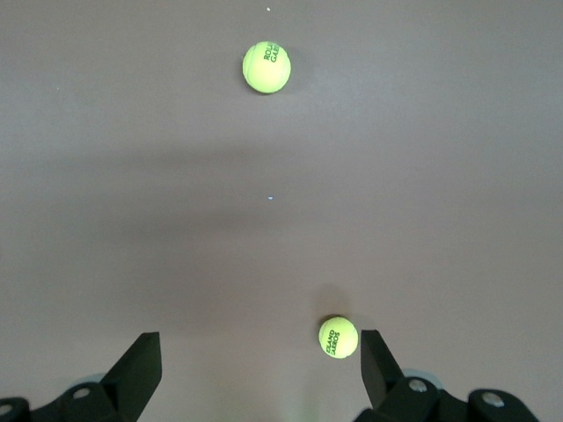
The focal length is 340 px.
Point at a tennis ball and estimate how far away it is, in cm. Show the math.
Pixel: (266, 65)
Edges: (243, 67), (290, 67)
Span in the image = 290 - 243 = 47 px
Real span ≈ 6.6 cm
Distance from the camera = focal length × real span / span in the image = 340 × 6.6 / 47 = 47.7 cm
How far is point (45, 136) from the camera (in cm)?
53.4
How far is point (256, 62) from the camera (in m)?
0.458
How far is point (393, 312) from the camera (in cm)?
63.1
